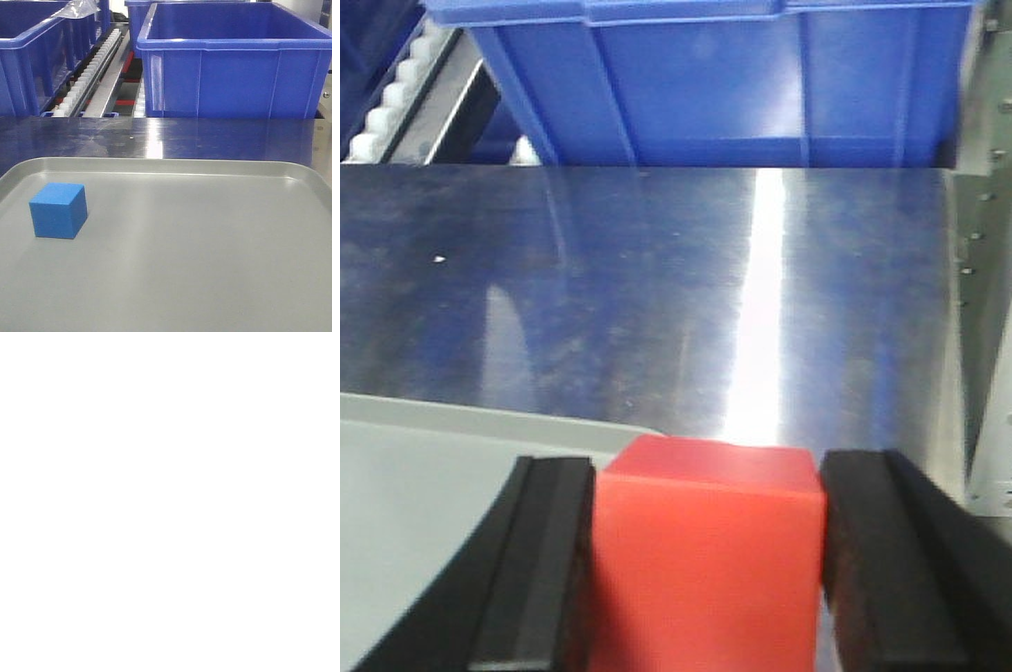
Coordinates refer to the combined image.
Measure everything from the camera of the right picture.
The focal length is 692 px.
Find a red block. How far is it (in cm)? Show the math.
Pixel: (707, 553)
Edges: (591, 551), (820, 568)
Apparent span = √((820 − 591)² + (568 − 551)²) = 230 px
Real span ≈ 3.2 cm
Depth = focal length × real span ÷ apparent span = 692 × 3.2 ÷ 230 = 9.6 cm
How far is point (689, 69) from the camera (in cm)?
44.3
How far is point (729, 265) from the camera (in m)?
0.45
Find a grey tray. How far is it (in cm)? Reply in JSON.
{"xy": [385, 448], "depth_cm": 39.6}
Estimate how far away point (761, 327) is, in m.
0.41
